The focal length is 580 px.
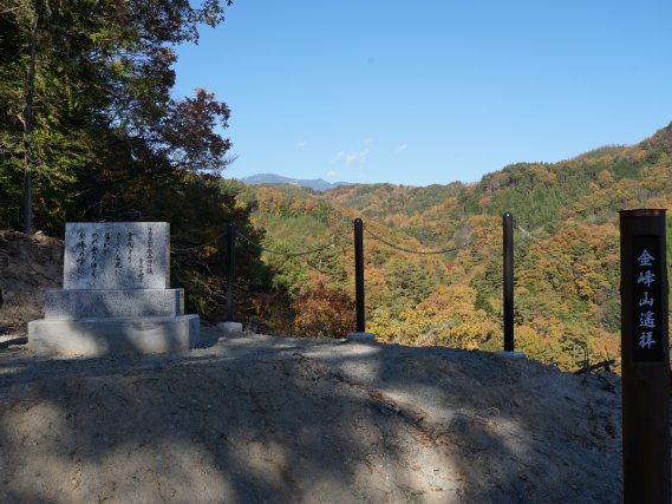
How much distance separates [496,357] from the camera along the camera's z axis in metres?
6.14

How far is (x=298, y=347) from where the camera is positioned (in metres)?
6.78

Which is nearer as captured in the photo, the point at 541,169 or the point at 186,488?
the point at 186,488

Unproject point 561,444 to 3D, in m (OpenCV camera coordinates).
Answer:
(1.83, 1.56, 4.79)

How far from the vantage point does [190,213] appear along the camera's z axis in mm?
16051

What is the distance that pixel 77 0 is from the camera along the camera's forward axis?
1192cm

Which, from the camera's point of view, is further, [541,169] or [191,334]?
[541,169]

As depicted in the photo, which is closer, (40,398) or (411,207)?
(40,398)

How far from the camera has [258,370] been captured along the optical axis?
16.0 feet

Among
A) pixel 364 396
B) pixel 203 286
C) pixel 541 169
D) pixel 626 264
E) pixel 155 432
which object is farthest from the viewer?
pixel 541 169

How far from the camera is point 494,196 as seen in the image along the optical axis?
215ft

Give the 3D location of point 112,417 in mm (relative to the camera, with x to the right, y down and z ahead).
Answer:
(-1550, 1148, 4023)

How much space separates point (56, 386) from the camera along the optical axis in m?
4.24

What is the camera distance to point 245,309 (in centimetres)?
1749

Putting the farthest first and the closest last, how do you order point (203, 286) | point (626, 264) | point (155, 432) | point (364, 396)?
point (203, 286) → point (364, 396) → point (155, 432) → point (626, 264)

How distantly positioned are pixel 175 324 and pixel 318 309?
12153 mm

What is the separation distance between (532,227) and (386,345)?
51.8 m

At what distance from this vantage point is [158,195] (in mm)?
15829

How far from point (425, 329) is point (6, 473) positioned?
671 inches

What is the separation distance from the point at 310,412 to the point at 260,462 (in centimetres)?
64

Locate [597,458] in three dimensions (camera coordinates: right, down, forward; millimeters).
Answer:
(2079, 1648, 4710)

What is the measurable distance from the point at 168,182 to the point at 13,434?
12.6m

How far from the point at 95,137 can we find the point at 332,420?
10.6 m
